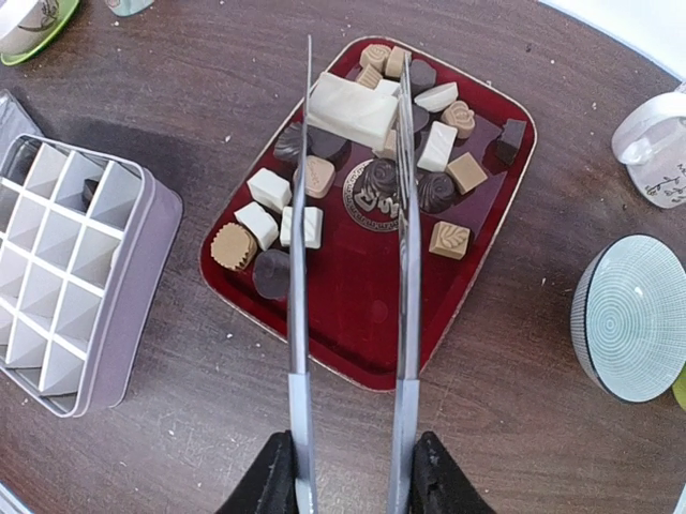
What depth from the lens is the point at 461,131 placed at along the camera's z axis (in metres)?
0.251

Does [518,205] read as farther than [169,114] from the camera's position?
No

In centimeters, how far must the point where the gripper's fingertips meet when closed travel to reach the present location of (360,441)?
15.1

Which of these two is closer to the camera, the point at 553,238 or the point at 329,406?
the point at 329,406

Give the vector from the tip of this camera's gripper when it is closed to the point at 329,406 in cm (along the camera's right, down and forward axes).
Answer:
(-1.4, 4.8, 13.7)

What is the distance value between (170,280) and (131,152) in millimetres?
124

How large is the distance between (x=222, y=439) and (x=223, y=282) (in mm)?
113

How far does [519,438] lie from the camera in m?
0.220

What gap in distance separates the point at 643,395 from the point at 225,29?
1.507ft

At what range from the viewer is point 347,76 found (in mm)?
272

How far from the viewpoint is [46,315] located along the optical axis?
0.222m

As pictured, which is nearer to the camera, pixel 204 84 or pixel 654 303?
pixel 654 303

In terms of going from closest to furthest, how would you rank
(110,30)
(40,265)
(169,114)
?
(40,265), (169,114), (110,30)

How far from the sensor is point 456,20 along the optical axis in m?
0.293

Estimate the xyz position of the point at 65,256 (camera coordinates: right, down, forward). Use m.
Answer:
(-0.225, 0.002, 0.230)

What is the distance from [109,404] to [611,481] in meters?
0.407

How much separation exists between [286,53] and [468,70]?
0.530ft

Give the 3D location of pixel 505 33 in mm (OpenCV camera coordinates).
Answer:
(156, -218, 291)

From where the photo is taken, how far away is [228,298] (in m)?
0.225

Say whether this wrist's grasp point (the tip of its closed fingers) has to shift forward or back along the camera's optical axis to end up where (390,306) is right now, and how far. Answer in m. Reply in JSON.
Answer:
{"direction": "forward", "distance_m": 0.148}

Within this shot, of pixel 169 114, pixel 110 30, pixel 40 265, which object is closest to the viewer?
pixel 40 265

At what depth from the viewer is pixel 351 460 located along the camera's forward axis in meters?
0.221

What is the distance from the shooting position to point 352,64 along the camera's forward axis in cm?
27.0

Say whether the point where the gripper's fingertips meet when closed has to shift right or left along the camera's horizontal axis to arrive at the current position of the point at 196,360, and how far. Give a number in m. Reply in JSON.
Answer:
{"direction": "left", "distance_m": 0.109}

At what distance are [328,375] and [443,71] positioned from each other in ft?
0.806

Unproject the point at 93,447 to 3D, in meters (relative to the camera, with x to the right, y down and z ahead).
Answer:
(-0.211, 0.161, 0.220)

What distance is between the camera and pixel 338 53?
28.4 centimetres
